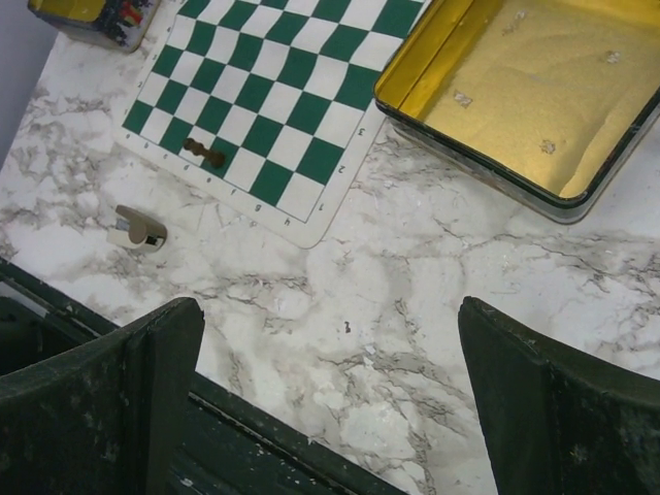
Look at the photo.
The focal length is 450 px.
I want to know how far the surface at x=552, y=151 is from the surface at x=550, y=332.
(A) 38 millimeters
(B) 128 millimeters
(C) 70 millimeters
B
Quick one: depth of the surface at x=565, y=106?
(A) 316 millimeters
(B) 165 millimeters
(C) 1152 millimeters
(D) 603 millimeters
A
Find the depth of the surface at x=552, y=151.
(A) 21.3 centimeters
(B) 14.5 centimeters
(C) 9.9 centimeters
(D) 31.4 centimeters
D
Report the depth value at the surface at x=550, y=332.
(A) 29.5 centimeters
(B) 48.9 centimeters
A
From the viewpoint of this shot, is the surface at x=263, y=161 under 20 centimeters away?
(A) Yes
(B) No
B
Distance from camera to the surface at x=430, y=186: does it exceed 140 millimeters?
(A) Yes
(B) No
A
